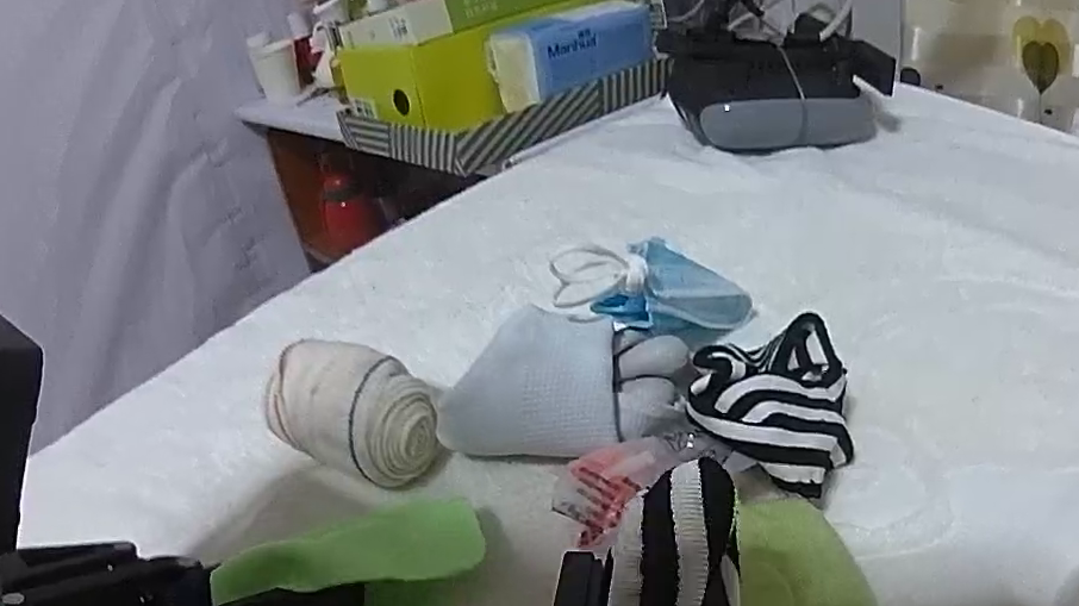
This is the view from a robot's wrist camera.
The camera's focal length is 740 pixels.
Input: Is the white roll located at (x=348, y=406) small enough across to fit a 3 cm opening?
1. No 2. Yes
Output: 1
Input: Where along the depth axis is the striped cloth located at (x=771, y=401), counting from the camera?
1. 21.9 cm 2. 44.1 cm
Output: 1
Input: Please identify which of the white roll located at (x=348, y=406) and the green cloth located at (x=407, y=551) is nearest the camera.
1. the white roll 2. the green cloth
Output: 2
